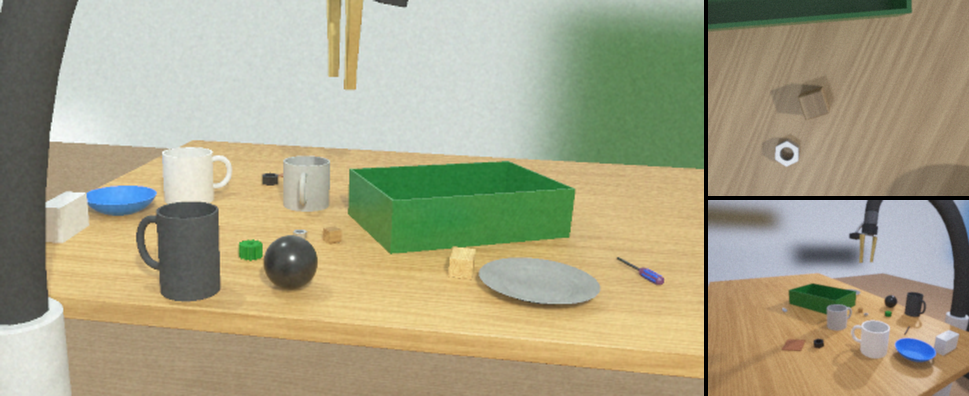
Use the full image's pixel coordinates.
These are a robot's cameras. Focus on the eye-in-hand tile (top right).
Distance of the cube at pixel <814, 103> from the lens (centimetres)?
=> 32.8 cm.
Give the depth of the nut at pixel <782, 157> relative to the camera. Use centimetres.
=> 35.1 cm.
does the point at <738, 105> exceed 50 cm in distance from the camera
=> Nope.
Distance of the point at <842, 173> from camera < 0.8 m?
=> Yep.
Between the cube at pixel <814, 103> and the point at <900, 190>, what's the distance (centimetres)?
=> 11.0 cm.
